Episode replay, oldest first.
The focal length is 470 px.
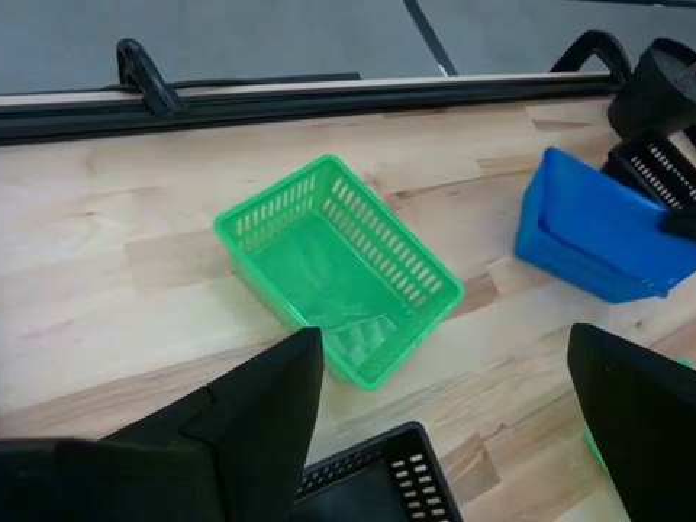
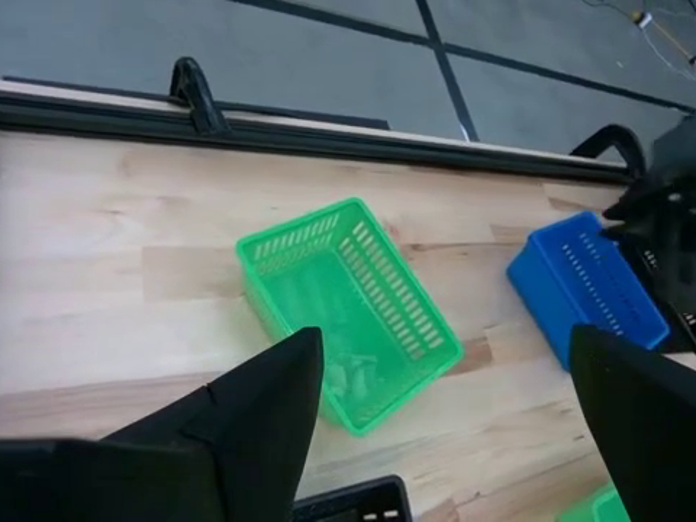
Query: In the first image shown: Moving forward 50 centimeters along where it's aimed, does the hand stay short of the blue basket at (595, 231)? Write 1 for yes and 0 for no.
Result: 0
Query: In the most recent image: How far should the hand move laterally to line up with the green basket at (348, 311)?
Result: Left: 5.7 centimeters
